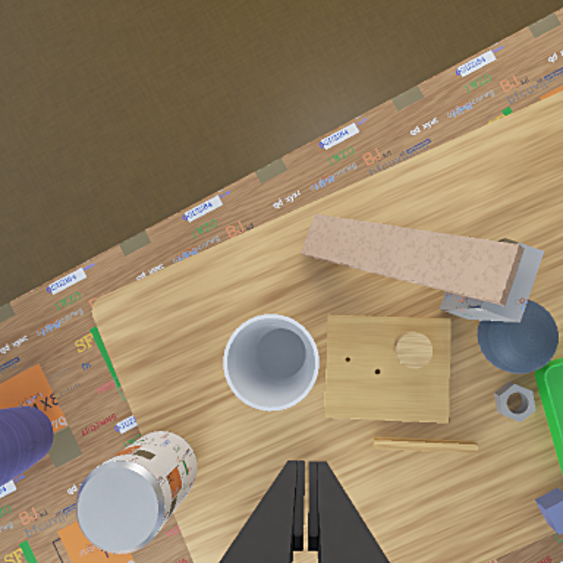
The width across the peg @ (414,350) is 3.5 centimeters.
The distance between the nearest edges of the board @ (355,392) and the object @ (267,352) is 1.6 centimeters.
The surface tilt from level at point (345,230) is 44°.
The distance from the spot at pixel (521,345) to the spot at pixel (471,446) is 11.9 centimeters.
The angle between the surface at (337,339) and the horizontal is 0°.
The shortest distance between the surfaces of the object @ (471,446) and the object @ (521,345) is 7.8 centimeters.
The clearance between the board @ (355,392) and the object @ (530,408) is 4.6 centimeters.
